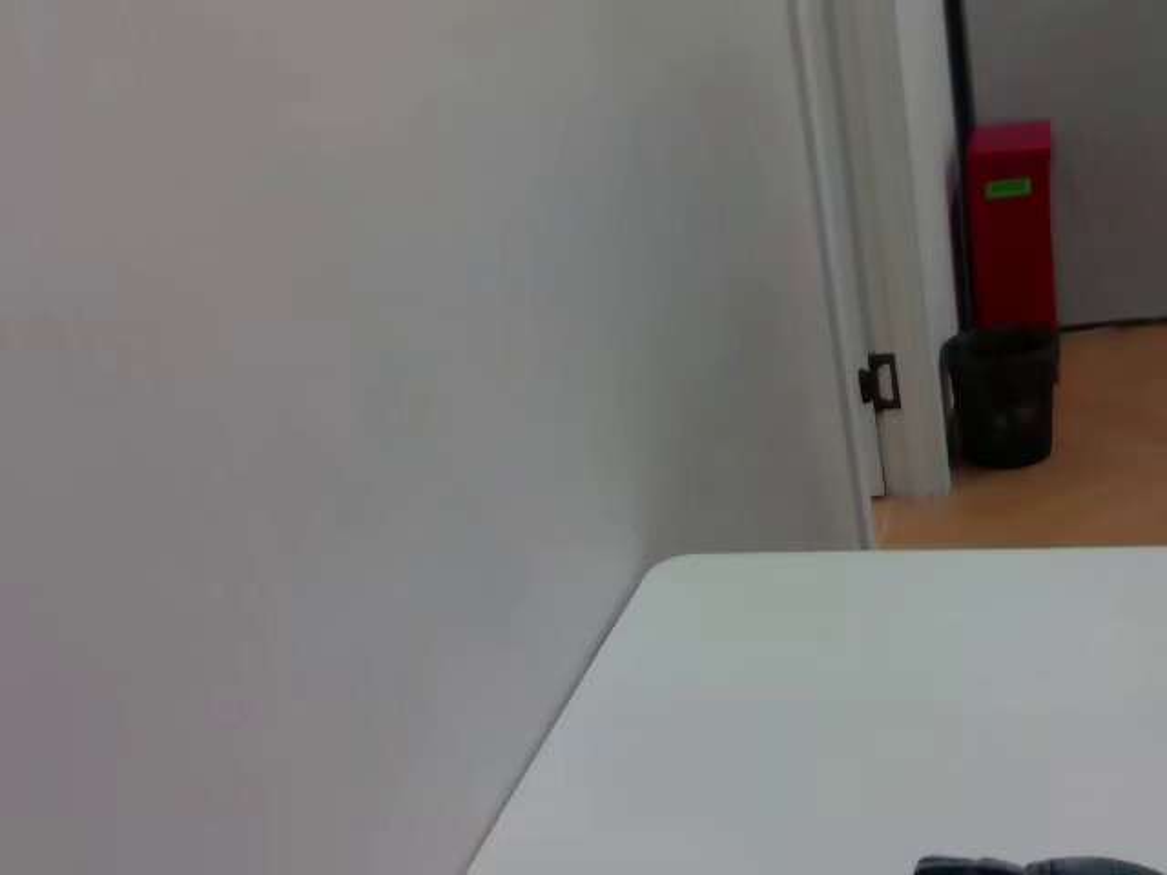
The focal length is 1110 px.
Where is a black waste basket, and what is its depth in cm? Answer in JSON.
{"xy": [1003, 369], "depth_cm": 235.2}
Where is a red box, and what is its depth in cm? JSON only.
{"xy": [1011, 199], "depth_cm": 264.3}
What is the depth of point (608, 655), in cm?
67.9
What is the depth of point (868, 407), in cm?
240.1
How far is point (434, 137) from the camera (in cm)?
55.6
